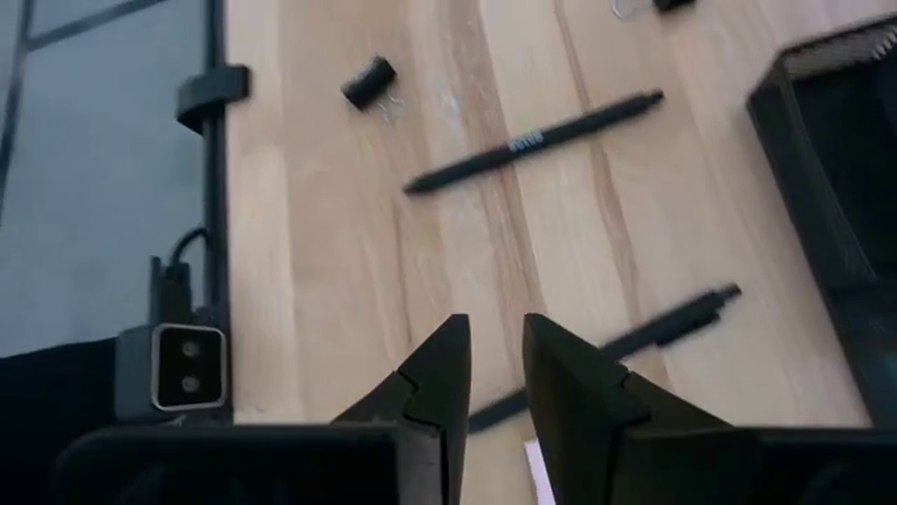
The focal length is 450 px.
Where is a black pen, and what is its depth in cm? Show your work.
Position in the image: (550, 138)
Opposite edges: (404, 190), (663, 94)
Apparent size = √((663 − 404)² + (190 − 94)²) = 276 px
Real size ≈ 14.5 cm
Distance from the camera = focal length × real size ÷ apparent size = 450 × 14.5 ÷ 276 = 23.6 cm
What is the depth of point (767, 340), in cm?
19.7
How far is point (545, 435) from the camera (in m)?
0.086
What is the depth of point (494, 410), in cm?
21.6
